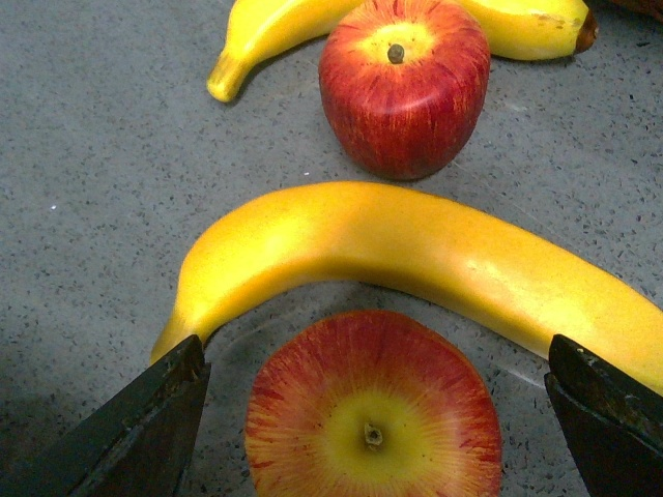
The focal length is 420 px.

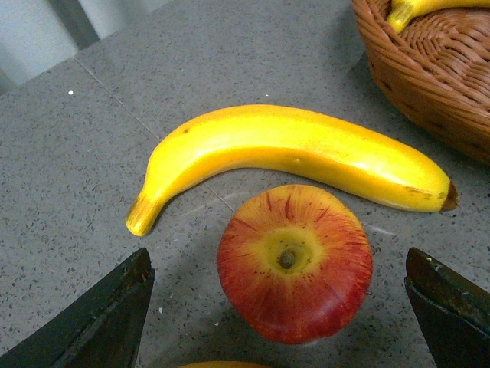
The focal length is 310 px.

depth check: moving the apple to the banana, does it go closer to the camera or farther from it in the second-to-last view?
farther

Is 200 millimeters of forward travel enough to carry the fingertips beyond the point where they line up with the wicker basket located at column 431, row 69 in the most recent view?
yes

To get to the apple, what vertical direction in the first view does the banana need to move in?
down

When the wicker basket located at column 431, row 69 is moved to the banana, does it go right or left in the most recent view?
left

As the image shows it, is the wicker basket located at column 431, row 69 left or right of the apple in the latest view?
right

